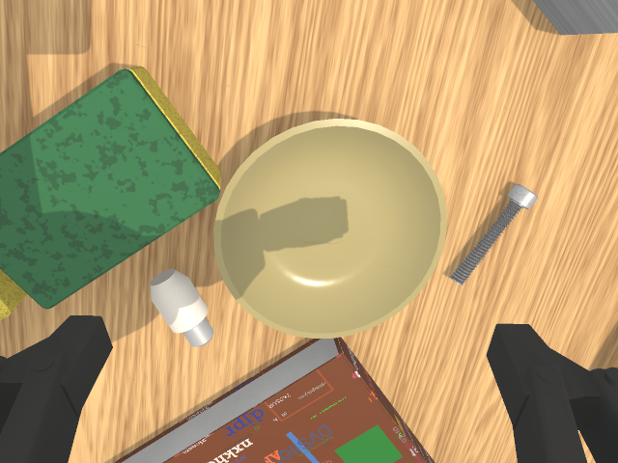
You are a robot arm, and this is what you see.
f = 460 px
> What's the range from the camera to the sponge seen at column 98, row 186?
around 16.6 cm
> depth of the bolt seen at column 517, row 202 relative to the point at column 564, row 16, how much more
around 3.3 cm
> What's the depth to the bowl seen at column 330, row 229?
around 21.9 cm
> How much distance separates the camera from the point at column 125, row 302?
around 22.1 cm
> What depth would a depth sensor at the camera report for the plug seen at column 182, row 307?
around 20.6 cm
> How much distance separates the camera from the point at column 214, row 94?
around 19.2 cm
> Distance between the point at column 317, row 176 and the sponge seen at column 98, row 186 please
around 9.1 cm
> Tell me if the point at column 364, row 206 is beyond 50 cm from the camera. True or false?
false
